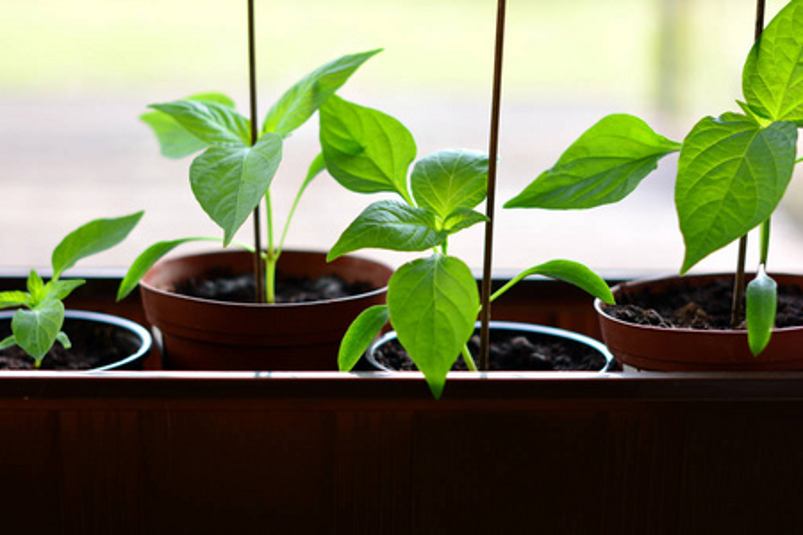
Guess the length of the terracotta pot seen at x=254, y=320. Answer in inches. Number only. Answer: 4.1
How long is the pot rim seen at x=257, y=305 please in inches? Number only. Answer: 4.4
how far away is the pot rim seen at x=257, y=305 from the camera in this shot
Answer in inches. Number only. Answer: 23.3
